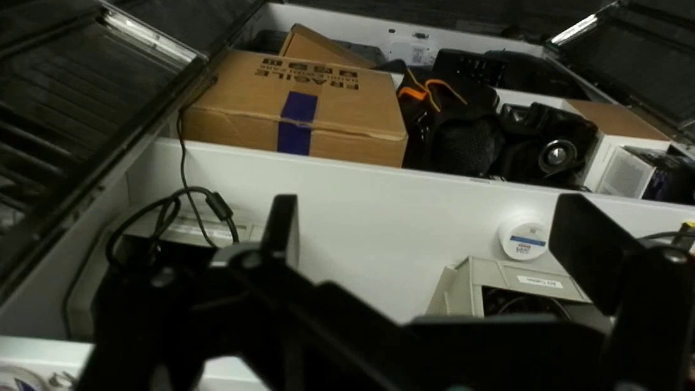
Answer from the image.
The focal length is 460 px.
- sensor-to-spot at pixel (417, 340) distance: 3.1 inches
- larger camera distance the spot at pixel (438, 184) or the spot at pixel (330, 291): The spot at pixel (438, 184)
- Euclidean the spot at pixel (132, 50)–the spot at pixel (293, 53): 18.2 inches
- sensor-to-spot at pixel (510, 31) distance: 61.1 inches
